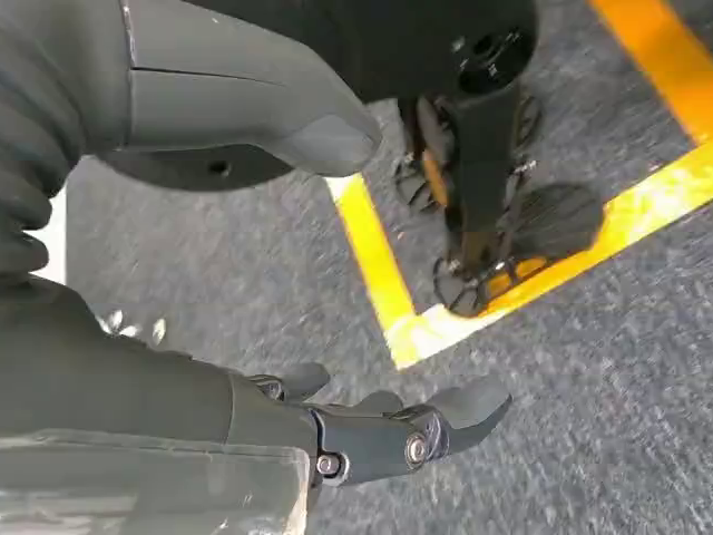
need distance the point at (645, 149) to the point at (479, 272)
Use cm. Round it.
approx. 28 centimeters
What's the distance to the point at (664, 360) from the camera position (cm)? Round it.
approx. 59 centimeters
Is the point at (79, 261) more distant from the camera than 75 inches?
no
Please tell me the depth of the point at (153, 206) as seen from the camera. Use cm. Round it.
approx. 131 centimeters
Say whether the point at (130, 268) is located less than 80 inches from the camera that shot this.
yes
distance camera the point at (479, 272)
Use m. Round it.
approx. 0.69 meters
